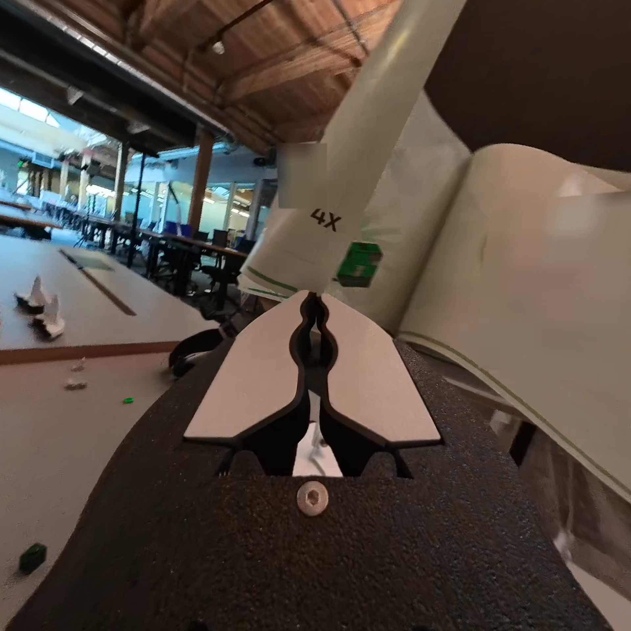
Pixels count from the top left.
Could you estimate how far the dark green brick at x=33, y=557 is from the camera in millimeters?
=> 153 mm
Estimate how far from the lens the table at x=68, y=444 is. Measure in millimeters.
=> 240 mm
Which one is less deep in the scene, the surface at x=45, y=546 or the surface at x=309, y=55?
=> the surface at x=45, y=546
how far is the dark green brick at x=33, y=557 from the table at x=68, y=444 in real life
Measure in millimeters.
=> 108 mm
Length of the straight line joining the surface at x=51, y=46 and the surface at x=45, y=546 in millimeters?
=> 5698 mm
